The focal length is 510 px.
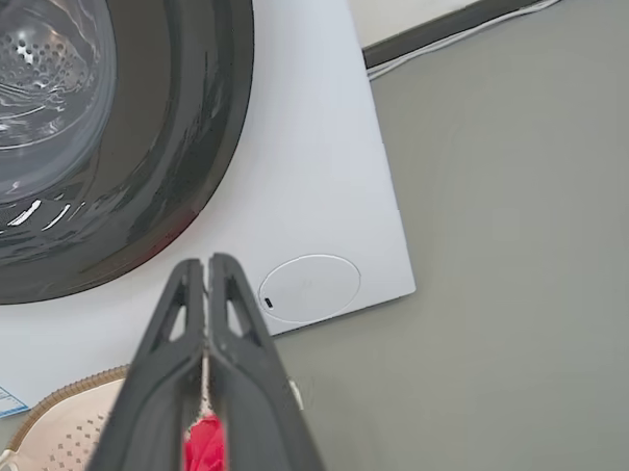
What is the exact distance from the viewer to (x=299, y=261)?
61.3 centimetres

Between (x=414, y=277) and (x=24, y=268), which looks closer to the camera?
(x=24, y=268)

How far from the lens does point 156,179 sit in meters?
0.437

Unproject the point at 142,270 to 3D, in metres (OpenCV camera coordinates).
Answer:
(-0.196, 0.041, 0.556)

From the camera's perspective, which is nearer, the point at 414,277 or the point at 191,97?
the point at 191,97

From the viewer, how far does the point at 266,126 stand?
478 millimetres

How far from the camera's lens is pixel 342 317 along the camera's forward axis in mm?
710

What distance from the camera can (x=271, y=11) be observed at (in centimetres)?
40.5

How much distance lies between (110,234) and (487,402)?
0.435 m

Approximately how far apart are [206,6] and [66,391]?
0.425 metres

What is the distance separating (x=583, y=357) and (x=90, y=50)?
1.923 ft

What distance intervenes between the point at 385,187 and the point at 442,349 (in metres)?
0.216

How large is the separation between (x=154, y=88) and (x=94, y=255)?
7.26 inches

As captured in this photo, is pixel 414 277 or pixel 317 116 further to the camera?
pixel 414 277

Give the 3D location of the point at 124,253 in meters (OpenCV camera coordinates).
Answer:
(-0.187, 0.018, 0.478)

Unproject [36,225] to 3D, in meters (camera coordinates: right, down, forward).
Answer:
(-0.272, -0.010, 0.458)

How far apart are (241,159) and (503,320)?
1.231 feet

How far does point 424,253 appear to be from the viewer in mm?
753

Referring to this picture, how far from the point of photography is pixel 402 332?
67.9 cm

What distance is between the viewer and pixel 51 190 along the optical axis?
0.448 metres

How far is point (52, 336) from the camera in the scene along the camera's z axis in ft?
1.964
